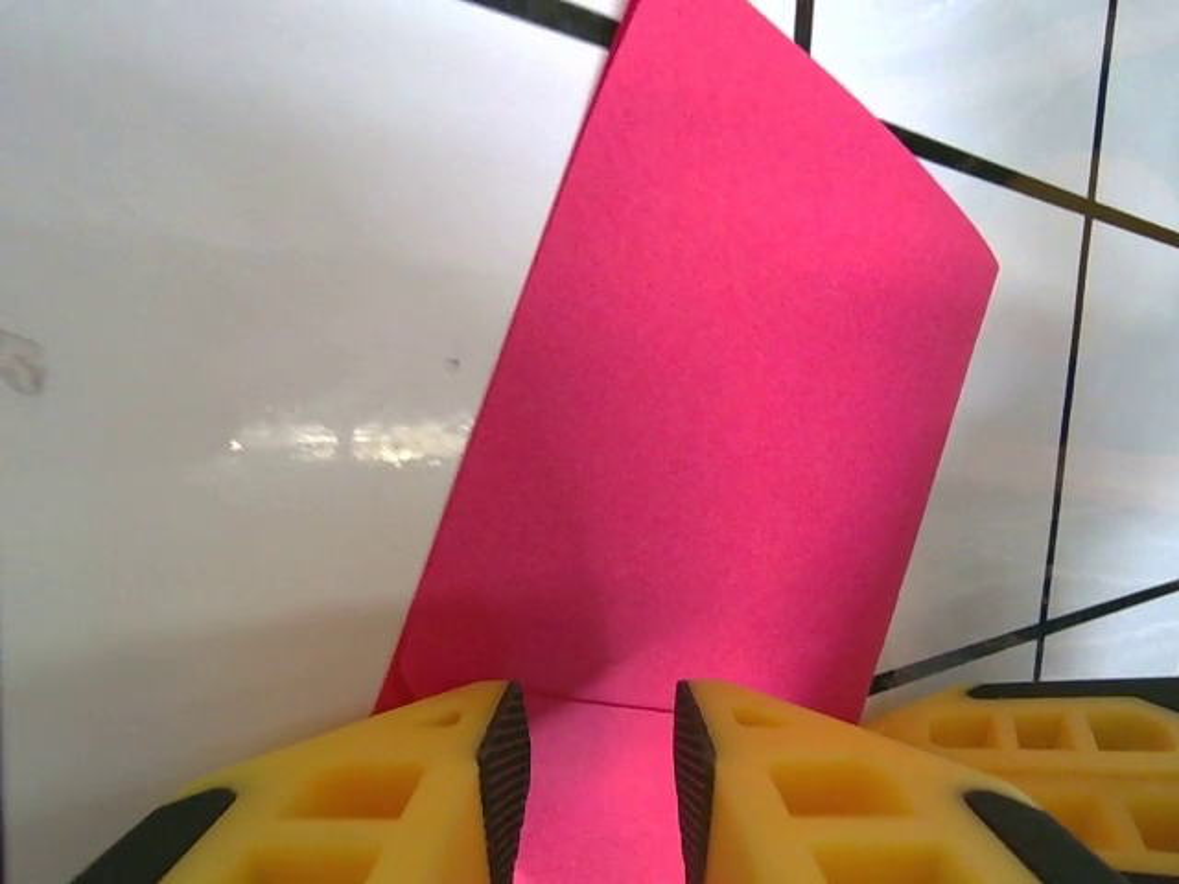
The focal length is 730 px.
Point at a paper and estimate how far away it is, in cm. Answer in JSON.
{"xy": [693, 479], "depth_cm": 10.8}
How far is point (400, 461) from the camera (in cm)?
8.3
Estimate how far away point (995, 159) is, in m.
0.142
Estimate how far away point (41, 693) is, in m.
0.067
